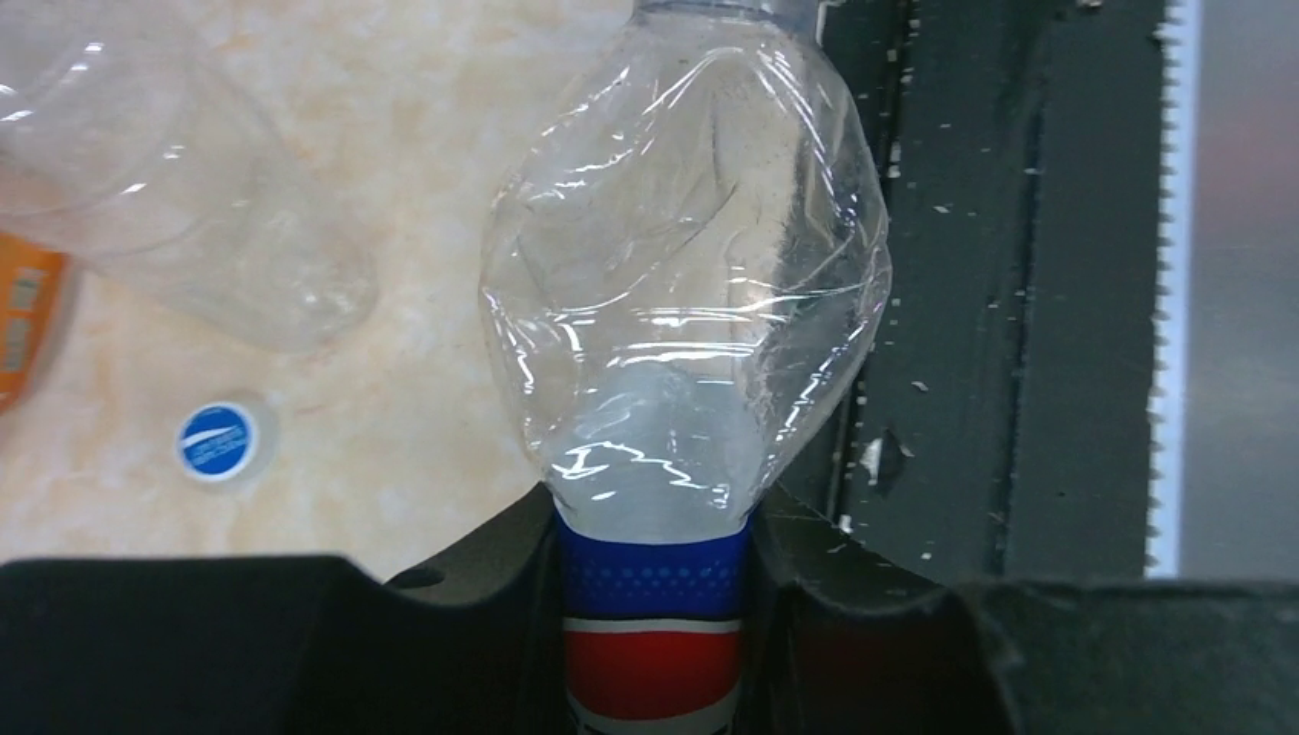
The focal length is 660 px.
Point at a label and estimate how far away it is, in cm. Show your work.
Position in the image: (218, 435)
Opposite edges: (178, 443), (255, 443)
Size in pixels = 255 - 178 = 77 px
True size ≈ 2.7 cm
Depth = focal length * true size / size in pixels = 660 * 2.7 / 77 = 23.1 cm
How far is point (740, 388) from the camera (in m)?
0.090
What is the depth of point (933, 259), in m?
0.273
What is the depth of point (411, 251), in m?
0.269
